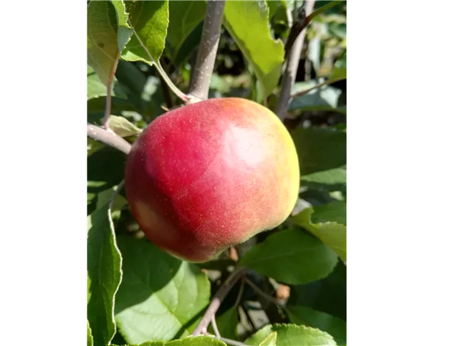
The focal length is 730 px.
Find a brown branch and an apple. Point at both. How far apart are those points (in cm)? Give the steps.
Brown branch: pixel (217, 301), depth ~ 37.0 cm
Apple: pixel (212, 176), depth ~ 28.6 cm
Offset in the image plane ~ 6.4 cm
Depth offset = 37.0 - 28.6 = 8.4 cm
Total distance = sqrt(offset in the image plane**2 + depth offset**2) = sqrt(6.4**2 + 8.4**2) = 10.6 cm
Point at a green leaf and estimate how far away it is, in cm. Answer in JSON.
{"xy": [291, 258], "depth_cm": 37.9}
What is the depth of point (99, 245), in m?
0.311
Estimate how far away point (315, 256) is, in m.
0.371
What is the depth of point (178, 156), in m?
0.289
